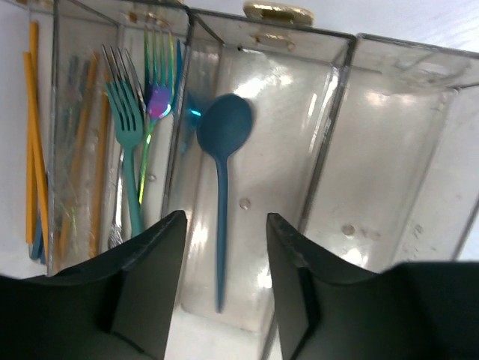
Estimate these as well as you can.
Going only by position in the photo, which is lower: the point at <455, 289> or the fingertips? the point at <455, 289>
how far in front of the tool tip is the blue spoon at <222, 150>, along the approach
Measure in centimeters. 7.1 centimeters
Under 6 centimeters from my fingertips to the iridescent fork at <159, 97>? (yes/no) no
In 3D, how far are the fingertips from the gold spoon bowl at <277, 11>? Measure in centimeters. 11.1 centimeters
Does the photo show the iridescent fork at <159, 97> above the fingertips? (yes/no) yes
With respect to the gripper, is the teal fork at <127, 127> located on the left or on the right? left
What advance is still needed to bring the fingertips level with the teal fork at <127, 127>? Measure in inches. 3.7 inches
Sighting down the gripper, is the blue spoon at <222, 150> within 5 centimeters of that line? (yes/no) yes
